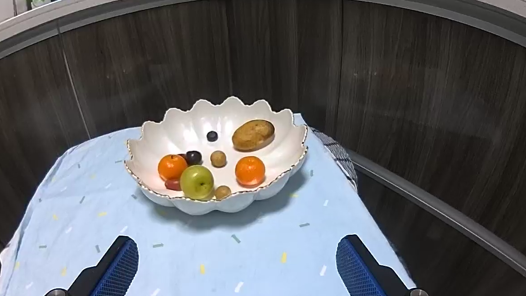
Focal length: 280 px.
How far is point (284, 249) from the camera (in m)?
0.321
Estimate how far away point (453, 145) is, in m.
0.353
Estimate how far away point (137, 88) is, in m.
0.661
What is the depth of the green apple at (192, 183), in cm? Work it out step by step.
True span ≈ 4.8 cm
Edge pixels: (179, 183), (213, 183)
Span in the image = 213 - 179 = 34 px
Distance from the camera = focal length * true span / span in the image = 280 * 4.8 / 34 = 39.5 cm
